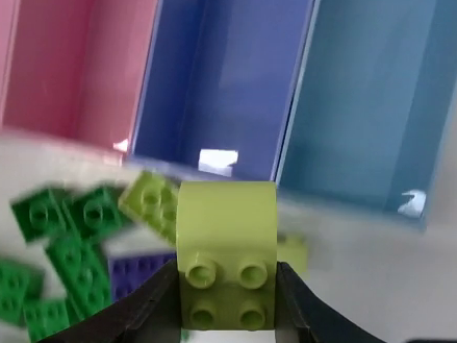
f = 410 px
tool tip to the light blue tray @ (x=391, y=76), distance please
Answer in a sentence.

Distance from the claw tips to the light blue tray is estimated at 17.9 cm.

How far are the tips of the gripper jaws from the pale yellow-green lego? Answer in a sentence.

Measured from the fingertips, the pale yellow-green lego is 2.5 cm away.

